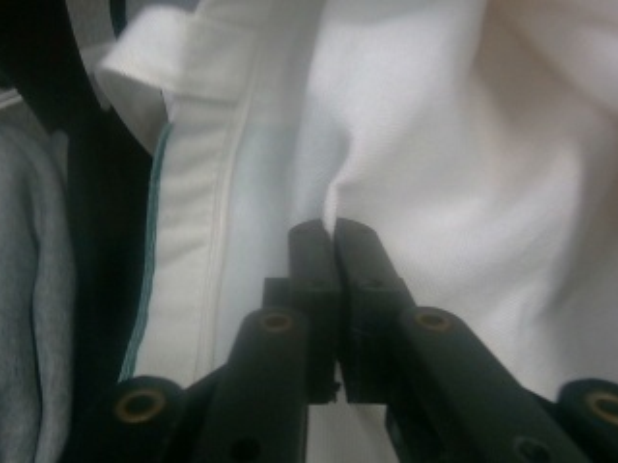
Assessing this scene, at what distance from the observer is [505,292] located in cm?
15.6

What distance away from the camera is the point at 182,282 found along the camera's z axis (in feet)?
0.490

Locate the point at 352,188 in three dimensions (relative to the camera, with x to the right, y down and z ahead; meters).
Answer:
(0.013, -0.014, 0.132)

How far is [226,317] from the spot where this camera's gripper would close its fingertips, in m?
0.049

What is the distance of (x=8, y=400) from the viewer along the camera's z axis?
0.578ft

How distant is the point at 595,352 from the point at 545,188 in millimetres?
62

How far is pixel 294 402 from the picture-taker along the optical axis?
0.183ft

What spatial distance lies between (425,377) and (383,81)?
0.344 feet

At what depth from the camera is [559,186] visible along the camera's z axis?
0.541ft

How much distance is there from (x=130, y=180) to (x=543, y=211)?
235 millimetres

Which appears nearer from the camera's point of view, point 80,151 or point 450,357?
point 450,357

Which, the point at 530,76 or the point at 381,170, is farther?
the point at 530,76

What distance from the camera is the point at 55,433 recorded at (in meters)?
0.188

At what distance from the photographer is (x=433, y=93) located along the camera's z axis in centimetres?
14.5

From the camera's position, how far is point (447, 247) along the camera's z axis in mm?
148

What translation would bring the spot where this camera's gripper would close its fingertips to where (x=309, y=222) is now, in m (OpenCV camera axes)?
(-0.004, -0.011, 0.009)

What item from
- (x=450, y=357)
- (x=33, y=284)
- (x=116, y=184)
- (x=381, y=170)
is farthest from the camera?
(x=116, y=184)

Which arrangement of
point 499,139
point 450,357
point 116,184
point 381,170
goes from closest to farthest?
point 450,357 < point 381,170 < point 499,139 < point 116,184

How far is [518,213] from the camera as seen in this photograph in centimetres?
15.9

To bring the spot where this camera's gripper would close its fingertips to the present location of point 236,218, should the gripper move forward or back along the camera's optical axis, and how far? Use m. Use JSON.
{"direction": "forward", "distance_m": 0.045}

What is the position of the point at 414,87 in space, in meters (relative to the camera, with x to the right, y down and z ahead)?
(0.035, -0.048, 0.141)

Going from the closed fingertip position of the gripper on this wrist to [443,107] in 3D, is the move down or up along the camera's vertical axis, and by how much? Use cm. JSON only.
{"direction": "up", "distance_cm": 5.3}

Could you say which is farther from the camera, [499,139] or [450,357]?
[499,139]

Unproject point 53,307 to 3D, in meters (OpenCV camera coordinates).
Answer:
(-0.131, 0.039, 0.207)

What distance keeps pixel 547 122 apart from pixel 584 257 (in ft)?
0.185

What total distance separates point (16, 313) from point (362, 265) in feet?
0.601

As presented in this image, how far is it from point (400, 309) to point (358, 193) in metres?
0.061
